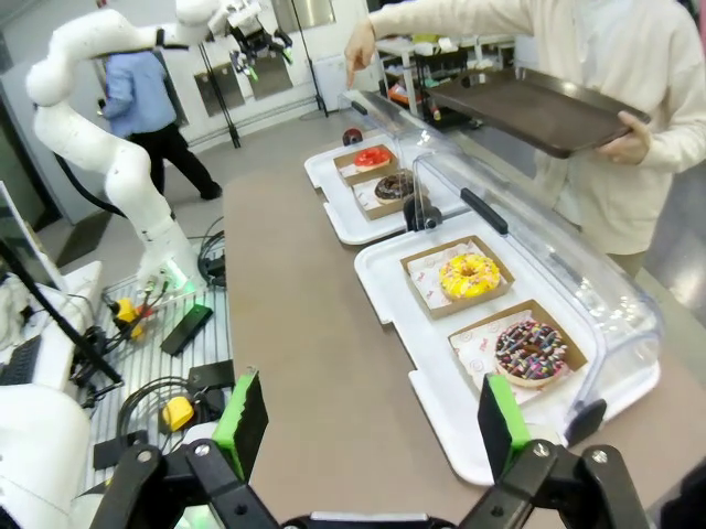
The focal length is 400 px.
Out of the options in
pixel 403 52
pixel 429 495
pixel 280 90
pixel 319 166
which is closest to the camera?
pixel 429 495

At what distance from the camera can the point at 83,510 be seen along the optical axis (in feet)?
1.017

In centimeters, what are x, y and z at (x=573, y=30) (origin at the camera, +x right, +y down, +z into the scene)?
(37.4, -41.4, 51.9)

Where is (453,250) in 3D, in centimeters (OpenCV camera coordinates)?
(16.8, -3.6, 65.5)

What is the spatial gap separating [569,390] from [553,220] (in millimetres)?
206

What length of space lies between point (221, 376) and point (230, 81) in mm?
3670

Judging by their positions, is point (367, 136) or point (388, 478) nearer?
point (388, 478)

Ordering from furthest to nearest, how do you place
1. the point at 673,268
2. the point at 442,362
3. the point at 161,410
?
the point at 673,268, the point at 161,410, the point at 442,362

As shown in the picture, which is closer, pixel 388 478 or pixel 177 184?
pixel 388 478

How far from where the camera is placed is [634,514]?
0.202 ft

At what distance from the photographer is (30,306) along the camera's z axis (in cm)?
101.3

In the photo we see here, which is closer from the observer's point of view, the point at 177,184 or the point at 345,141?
the point at 345,141

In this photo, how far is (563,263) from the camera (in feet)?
1.180

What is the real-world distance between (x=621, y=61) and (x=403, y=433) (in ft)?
2.099

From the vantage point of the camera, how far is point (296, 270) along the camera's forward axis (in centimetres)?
75.5

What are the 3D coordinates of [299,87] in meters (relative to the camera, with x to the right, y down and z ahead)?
(-0.564, -1.923, 3.829)

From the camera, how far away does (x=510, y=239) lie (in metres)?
0.399

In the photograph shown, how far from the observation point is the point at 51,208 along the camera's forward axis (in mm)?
3713

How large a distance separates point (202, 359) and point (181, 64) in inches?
142.97

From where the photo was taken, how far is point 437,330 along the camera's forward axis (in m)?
0.560

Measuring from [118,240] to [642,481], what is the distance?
3.592 meters

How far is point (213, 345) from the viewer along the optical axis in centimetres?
85.6

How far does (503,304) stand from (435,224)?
0.209m
